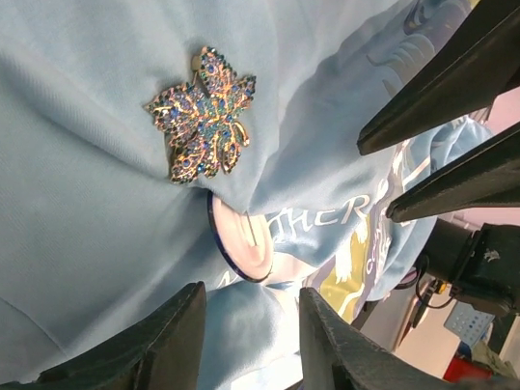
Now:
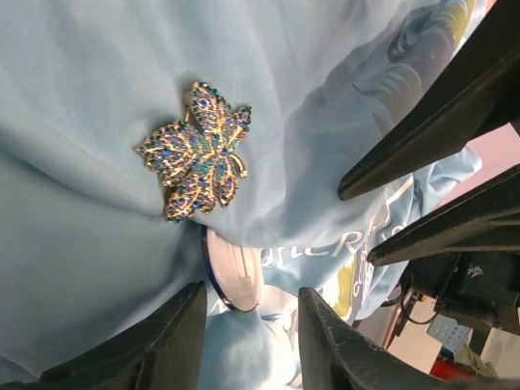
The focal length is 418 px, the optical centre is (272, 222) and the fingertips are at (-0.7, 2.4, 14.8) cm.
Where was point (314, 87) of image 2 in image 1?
[328, 55]
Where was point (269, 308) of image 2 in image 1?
[281, 276]
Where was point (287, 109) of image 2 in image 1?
[295, 80]
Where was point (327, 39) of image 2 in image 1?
[342, 5]
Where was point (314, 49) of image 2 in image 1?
[327, 15]
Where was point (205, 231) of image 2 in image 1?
[211, 198]
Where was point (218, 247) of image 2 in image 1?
[224, 215]
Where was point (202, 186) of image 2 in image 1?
[206, 150]
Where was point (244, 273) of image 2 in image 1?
[253, 242]
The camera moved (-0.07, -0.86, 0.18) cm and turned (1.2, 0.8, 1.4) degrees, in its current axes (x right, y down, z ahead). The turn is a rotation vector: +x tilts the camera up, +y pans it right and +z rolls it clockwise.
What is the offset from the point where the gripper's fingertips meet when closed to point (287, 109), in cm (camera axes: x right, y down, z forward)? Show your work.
In image 1: (295, 80)
Lens distortion: small
Without the rotation = (295, 80) rotated by (-1.2, -0.8, -1.4) degrees = (286, 89)
Parallax in y = 89 - 109 = -20 px
Pixels from centre = 89 - 222 = -133 px
Depth = (focal length * move down - pixels from centre * move ahead) / parallax = (418 * (-0.86) - (-133) * 0.18) / (-20) = (-359.48 - (-23.94)) / (-20) = -335.54 / (-20) = 16.8 cm
Right of the camera = (x - centre x) * depth / focal length = (287 - 272) * 16.8 / 418 = 0.6 cm
Down from the camera = (y - centre y) * depth / focal length = (109 - 222) * 16.8 / 418 = -4.5 cm
From the fingertips = (right, down, depth) - fingertips = (0.6, -4.5, 16.8) - (-0.7, 2.4, 14.8) = (1.3, -6.9, 2.0) cm
If I closed now, would that point be between the fingertips? no
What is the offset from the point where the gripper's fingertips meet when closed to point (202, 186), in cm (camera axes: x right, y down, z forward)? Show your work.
In image 1: (206, 150)
Lens distortion: small
Without the rotation = (206, 150) rotated by (-1.2, -0.8, -1.4) degrees = (199, 161)
Parallax in y = 161 - 186 = -25 px
Pixels from centre = 161 - 222 = -61 px
Depth = (focal length * move down - pixels from centre * move ahead) / parallax = (418 * (-0.86) - (-61) * 0.18) / (-25) = (-359.48 - (-10.98)) / (-25) = -348.5 / (-25) = 13.9 cm
Right of the camera = (x - centre x) * depth / focal length = (202 - 272) * 13.9 / 418 = -2.3 cm
Down from the camera = (y - centre y) * depth / focal length = (186 - 222) * 13.9 / 418 = -1.2 cm
From the fingertips = (right, down, depth) - fingertips = (-2.3, -1.2, 13.9) - (-0.7, 2.4, 14.8) = (-1.6, -3.6, -0.9) cm
If I closed now, would that point be between the fingertips? no
